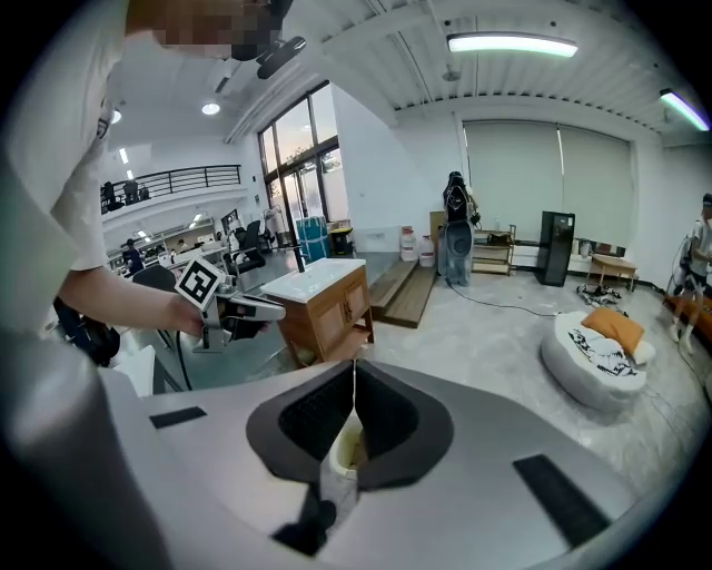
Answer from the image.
For this image, determine the depth of pixel (327,165).
Options: 2.0 metres | 3.7 metres
3.7 metres
Given 0.5 metres, is pixel (487,340) nearer the camera than that?
Options: Yes | No
No
How much farther away does pixel (481,292) sit than pixel (278,301)?
Options: 1.0 metres | 0.5 metres | 4.5 metres | 2.1 metres
1.0 metres
How far back from the lens is pixel (200,308)? No need to be exact.
0.2 metres.
What's the distance from my viewpoint to pixel (403,164)?
Options: 2.6 metres | 1.6 metres | 0.9 metres
2.6 metres
How far is pixel (441,245) from where the picture was taken?
Options: 5.1 metres | 2.3 metres
2.3 metres
Now find how far pixel (487,340) is from pixel (441,245).
Options: 3.1 metres | 0.7 metres | 1.5 metres
1.5 metres
distance from pixel (278,301) to pixel (481,292)?
Options: 2.3 metres | 1.3 metres
2.3 metres
